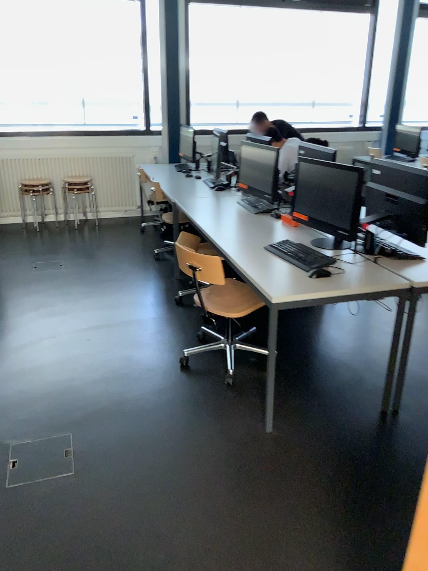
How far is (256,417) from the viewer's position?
96.2 inches

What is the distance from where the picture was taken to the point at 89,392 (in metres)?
2.62

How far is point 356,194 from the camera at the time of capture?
248 centimetres

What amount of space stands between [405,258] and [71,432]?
6.30ft

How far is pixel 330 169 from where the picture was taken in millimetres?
2668

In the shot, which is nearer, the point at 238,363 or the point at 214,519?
the point at 214,519

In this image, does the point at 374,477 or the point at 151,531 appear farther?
the point at 374,477

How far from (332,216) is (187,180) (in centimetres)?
219

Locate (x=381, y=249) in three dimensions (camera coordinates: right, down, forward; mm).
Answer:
(908, -159, 2561)

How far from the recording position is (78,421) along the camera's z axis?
94.1 inches

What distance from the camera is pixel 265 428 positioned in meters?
2.35

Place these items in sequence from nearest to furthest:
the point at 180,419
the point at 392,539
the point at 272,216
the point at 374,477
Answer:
the point at 392,539 < the point at 374,477 < the point at 180,419 < the point at 272,216

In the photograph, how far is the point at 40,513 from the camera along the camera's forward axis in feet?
6.15

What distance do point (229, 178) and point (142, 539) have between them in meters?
3.23

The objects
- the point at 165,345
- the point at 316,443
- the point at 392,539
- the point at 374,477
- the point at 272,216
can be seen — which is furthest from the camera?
the point at 272,216

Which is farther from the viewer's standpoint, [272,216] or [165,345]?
[272,216]

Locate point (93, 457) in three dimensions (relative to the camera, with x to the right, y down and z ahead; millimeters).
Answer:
(-544, 810, 2158)

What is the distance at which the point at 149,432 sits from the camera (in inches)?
91.6

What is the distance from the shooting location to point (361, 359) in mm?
2990

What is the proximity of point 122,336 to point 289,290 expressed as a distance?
4.92ft

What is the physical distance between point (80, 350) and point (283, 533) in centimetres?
175

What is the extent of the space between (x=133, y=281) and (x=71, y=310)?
0.71 metres

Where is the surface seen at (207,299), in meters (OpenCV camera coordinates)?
(-0.03, 0.11, 2.72)
